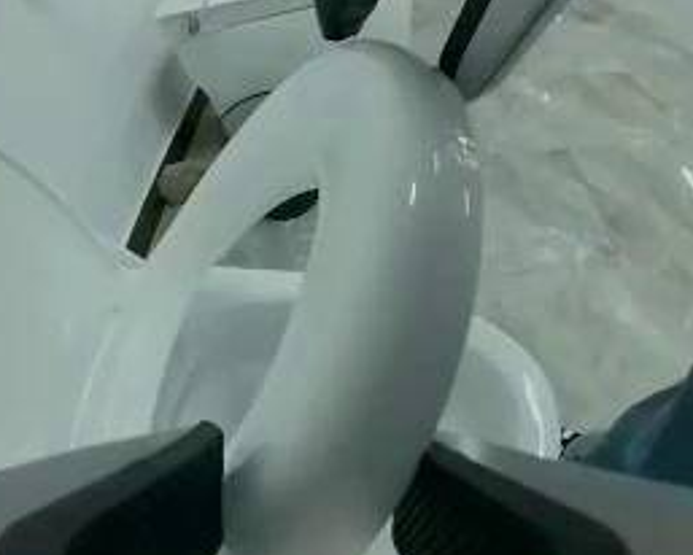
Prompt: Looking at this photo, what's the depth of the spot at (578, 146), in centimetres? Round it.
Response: Around 107 cm.

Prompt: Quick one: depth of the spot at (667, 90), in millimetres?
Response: Around 1197 mm.

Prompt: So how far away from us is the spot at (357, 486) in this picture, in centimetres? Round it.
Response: Around 8 cm.

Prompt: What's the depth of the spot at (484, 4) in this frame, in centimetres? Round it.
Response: Around 11 cm.

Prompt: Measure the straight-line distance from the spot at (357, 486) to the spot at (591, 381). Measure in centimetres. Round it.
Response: Around 83 cm.

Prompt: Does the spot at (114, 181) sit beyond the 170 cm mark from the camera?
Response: No.

